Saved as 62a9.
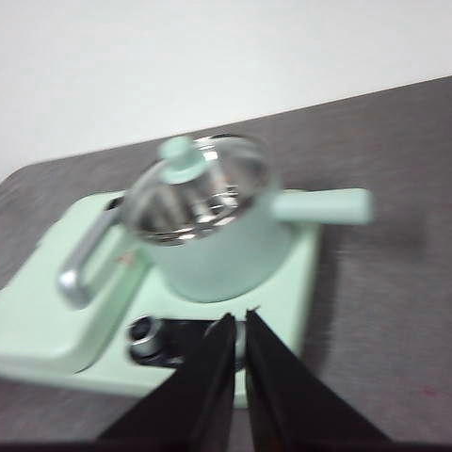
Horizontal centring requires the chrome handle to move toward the right.
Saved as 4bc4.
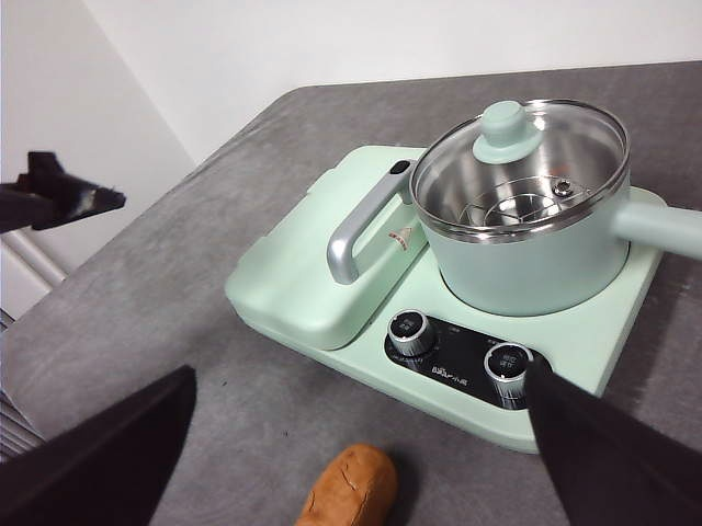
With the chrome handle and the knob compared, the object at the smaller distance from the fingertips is the knob.
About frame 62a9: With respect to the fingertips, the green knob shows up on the left side of the frame.
